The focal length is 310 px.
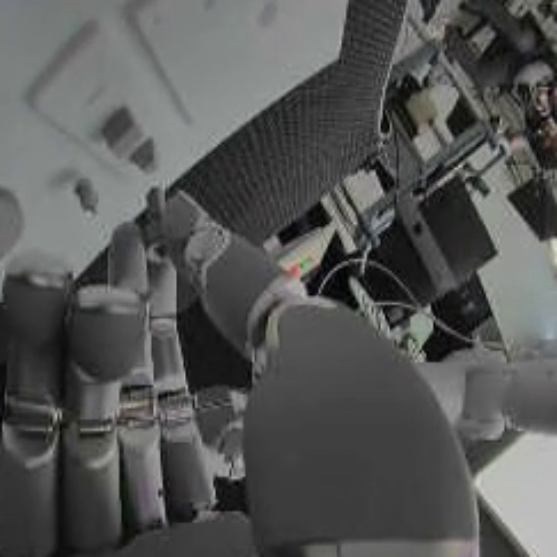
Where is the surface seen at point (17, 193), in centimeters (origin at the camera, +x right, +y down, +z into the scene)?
(-17.2, -5.4, 15.5)

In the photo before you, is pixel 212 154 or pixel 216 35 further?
pixel 212 154

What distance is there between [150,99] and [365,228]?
1076 mm

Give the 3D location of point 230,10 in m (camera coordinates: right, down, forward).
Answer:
(-0.025, -0.141, 0.174)

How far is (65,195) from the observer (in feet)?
0.641

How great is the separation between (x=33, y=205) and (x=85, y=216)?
0.058 metres

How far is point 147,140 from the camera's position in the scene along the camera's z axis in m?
0.204

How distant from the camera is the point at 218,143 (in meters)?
0.298

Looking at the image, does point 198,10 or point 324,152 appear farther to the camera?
point 324,152

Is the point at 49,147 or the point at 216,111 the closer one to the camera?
the point at 49,147

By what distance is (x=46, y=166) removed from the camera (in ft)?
0.533

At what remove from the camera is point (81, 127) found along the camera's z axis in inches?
6.44

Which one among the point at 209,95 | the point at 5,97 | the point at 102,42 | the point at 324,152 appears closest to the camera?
the point at 5,97

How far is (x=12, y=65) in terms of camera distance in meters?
0.102

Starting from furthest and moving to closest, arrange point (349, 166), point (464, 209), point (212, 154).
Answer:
1. point (464, 209)
2. point (349, 166)
3. point (212, 154)

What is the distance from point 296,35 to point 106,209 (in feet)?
0.677

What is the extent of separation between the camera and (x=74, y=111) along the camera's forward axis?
151 millimetres

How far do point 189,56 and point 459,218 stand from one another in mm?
1295

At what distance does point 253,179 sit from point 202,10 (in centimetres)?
25.8

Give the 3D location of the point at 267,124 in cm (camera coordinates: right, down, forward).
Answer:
(-0.9, -13.7, 33.0)

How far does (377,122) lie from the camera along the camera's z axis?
519mm

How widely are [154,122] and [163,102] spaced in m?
0.016

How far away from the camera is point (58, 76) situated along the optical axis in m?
0.127
